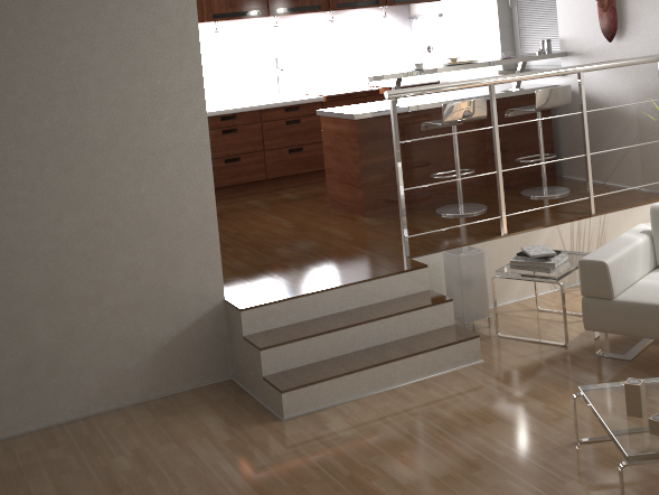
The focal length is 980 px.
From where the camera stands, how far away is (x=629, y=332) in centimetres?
527

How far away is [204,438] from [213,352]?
0.77 meters

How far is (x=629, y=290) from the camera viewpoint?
17.6ft

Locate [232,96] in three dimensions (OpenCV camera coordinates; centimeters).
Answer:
(-92, -140, 918)

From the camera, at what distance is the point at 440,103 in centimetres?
765

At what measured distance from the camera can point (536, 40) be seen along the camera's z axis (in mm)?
8463

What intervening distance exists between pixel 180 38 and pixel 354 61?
15.2 feet

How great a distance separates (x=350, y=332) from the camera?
559cm

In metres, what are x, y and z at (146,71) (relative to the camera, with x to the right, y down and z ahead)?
(-1.01, -0.96, 5.33)

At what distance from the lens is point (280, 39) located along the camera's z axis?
9448 millimetres

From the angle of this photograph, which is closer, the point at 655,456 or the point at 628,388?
the point at 655,456

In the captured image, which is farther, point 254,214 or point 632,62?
point 254,214

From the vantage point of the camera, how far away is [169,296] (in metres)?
5.63

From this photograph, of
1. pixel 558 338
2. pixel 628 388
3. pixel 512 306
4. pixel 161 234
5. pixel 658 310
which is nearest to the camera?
pixel 628 388

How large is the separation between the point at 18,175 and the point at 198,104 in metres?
1.02

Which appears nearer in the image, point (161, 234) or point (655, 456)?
point (655, 456)

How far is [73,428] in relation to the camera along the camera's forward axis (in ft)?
17.8

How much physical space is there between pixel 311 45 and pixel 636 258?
4.95 metres

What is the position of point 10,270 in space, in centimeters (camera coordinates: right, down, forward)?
(-164, 10, 523)

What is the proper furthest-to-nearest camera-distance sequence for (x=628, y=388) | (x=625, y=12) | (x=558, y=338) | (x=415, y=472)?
(x=625, y=12) > (x=558, y=338) > (x=415, y=472) > (x=628, y=388)

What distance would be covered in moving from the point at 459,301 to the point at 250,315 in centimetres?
135

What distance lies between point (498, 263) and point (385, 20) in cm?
415

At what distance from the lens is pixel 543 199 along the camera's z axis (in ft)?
24.6
